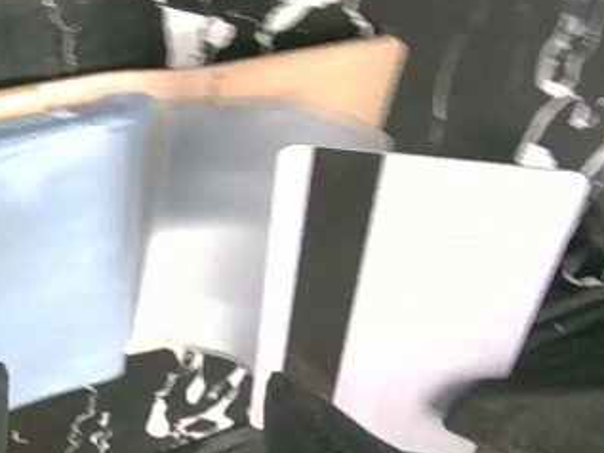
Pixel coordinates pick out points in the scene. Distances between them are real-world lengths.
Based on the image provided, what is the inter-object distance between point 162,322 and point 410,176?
0.385 feet

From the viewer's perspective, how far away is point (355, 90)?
237mm

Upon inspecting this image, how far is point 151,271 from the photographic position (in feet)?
0.761

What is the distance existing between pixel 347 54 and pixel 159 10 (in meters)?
0.058

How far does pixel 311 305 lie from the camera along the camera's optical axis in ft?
0.579

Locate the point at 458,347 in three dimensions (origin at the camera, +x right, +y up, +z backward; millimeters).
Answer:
(32, -26, -184)

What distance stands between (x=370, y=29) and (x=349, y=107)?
0.022 metres

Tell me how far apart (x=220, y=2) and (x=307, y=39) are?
31 millimetres

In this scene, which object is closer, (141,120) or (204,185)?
(141,120)

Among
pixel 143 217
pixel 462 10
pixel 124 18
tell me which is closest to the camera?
pixel 124 18

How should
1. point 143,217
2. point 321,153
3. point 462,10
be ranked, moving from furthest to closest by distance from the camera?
point 462,10, point 143,217, point 321,153

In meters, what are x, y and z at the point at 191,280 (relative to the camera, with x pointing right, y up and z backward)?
(-0.032, -0.016, -0.239)

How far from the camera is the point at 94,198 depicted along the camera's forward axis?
196 mm

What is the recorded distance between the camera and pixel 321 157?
0.518 feet

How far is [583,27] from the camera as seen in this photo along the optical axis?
0.284 metres

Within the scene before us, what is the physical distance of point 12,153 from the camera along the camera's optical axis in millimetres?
174

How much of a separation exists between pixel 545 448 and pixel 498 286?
4.4 centimetres

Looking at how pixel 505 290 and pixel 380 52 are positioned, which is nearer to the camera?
pixel 505 290

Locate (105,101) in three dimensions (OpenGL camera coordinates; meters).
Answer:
(-0.046, 0.029, -0.190)

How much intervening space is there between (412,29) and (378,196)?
94mm

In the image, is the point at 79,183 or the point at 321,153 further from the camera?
the point at 79,183

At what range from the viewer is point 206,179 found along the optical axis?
0.217 metres

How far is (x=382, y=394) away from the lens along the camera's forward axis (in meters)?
0.192
